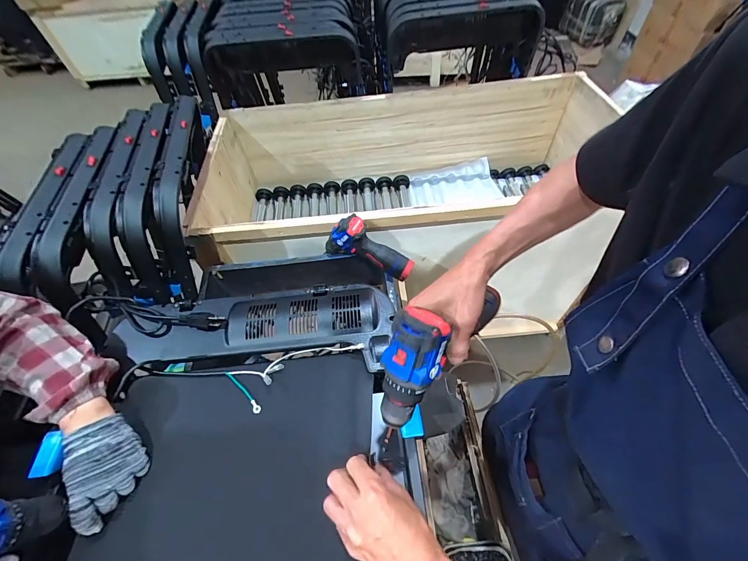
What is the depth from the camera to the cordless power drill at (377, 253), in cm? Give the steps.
Edge pixels: (331, 231), (414, 262)
Real size across the line of sight ≈ 20.8 cm
Size in pixels = sqrt((414 - 331)^2 + (262 - 231)^2) = 89 px
Focal length ≈ 330 px
Depth = focal length * real size / size in pixels = 330 * 20.8 / 89 = 77.1 cm
